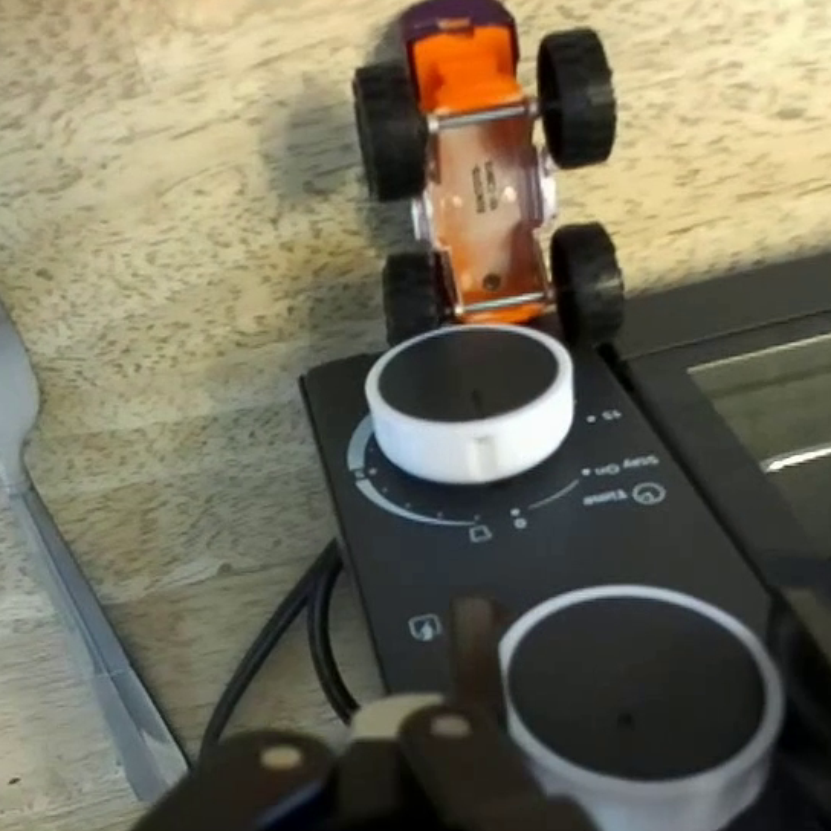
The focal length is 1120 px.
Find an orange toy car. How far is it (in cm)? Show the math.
Location: (455, 159)
Endpoints: (366, 175), (586, 165)
Apparent size = sqrt((586 - 366)**2 + (175 - 165)**2) = 220 px
True size ~ 4.8 cm
Distance = focal length * true size / apparent size = 1120 * 4.8 / 220 = 24.4 cm
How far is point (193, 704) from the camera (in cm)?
34.5
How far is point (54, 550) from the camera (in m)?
0.298
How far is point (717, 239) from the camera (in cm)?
30.2
